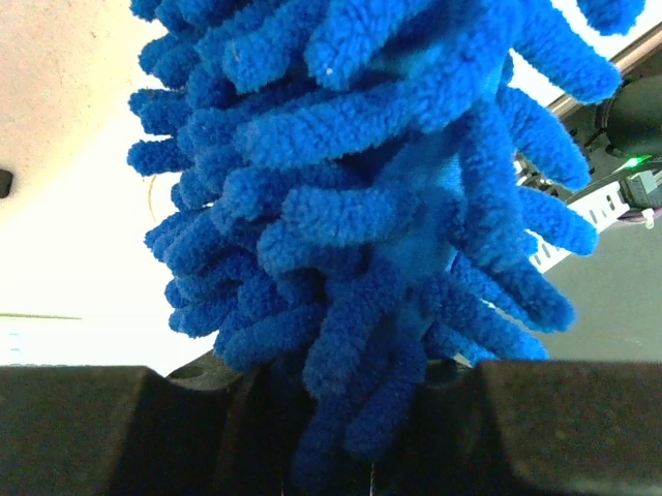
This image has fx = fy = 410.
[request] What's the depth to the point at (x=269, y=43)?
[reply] 6.3 cm
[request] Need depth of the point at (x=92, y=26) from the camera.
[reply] 27.6 cm
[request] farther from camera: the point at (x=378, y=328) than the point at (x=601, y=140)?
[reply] nope
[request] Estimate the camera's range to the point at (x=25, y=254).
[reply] 30.8 cm
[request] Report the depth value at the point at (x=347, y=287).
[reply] 7.2 cm
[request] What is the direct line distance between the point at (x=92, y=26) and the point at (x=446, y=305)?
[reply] 31.8 cm
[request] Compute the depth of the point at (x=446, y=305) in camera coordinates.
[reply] 7.6 cm
